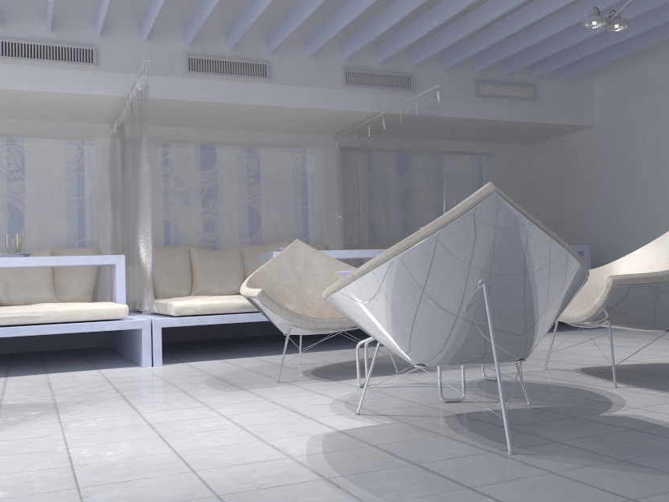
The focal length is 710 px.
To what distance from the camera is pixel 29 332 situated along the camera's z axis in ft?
13.8

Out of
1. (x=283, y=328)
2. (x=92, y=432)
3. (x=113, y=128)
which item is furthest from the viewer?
(x=113, y=128)

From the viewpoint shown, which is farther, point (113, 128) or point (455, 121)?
point (455, 121)

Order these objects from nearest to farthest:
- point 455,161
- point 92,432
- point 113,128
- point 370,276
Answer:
point 370,276 → point 92,432 → point 113,128 → point 455,161

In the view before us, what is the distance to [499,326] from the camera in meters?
2.22

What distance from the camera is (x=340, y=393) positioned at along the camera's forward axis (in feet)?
10.3

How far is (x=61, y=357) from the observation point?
537 cm

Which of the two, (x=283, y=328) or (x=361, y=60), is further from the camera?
(x=361, y=60)

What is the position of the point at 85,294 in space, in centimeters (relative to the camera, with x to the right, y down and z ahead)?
(-215, 37, 609)

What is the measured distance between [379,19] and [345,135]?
187cm

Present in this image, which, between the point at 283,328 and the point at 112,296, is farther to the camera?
the point at 112,296

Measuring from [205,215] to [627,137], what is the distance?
424cm

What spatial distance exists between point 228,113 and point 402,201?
1710mm

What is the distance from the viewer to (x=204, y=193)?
6.93m

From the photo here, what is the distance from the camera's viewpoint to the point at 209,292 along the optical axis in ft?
21.0

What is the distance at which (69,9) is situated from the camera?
17.6ft

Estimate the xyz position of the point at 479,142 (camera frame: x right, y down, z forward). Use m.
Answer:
(1.64, -1.23, 8.02)

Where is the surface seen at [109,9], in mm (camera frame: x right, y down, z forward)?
(-1764, -1892, 5482)

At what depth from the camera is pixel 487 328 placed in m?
2.21

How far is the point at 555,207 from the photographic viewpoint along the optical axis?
26.3 feet

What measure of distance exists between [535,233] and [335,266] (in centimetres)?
223

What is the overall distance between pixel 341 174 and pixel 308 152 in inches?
20.5

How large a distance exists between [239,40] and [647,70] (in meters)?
3.91
